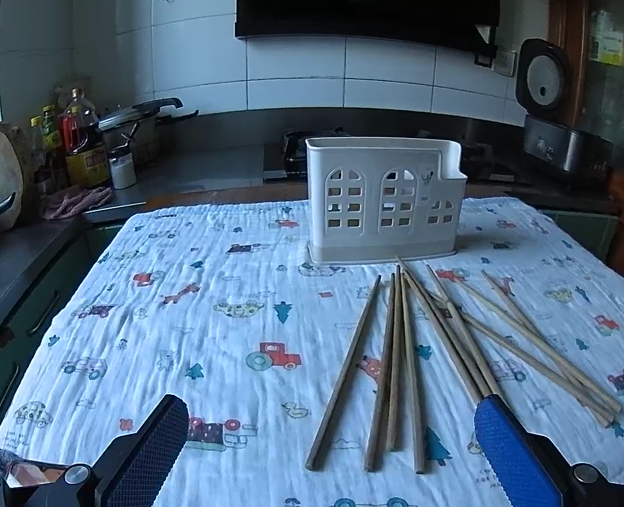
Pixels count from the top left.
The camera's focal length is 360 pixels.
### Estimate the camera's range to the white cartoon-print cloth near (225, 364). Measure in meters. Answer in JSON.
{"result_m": 0.285}

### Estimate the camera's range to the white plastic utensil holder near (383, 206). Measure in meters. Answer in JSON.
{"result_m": 0.403}

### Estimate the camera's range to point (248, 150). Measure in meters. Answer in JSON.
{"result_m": 1.088}

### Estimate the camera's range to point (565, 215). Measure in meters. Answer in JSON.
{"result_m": 0.814}

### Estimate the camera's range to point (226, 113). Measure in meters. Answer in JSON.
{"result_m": 1.120}

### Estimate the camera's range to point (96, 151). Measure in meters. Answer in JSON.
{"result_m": 0.800}

